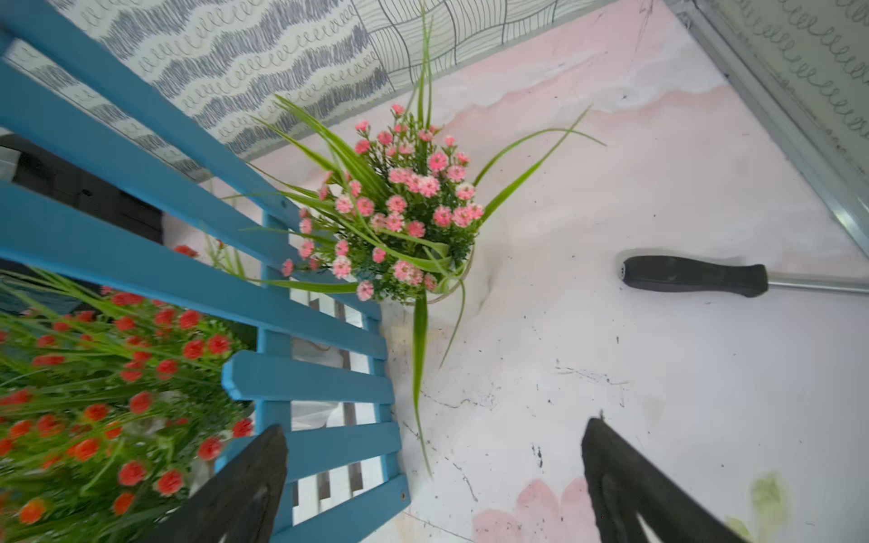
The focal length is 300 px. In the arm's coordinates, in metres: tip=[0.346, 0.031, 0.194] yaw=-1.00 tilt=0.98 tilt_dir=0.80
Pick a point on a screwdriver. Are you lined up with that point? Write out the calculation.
Screwdriver: pixel (696, 275)
Spot straight below the gripper: (502, 437)
Error right in the image ≈ 0.153 m
Error up in the image ≈ 0.100 m
Image right, in the arm's axes = (cos(yaw), sin(yaw)) = (cos(-1.00), sin(-1.00)) = (0.540, -0.841)
Image up, in the arm's axes = (-sin(yaw), cos(yaw)) = (0.841, 0.540)
Move = error right × image right + error up × image up = 0.153 × (0.540, -0.841) + 0.100 × (0.841, 0.540) = (0.167, -0.075) m
Goal = tip + move = (0.346, 0.031) + (0.167, -0.075) = (0.513, -0.044) m
Distance to move = √(0.167² + (-0.075)²) = 0.183 m
Lined up (within 0.02 m)? 0.183 ≥ 0.02, so no
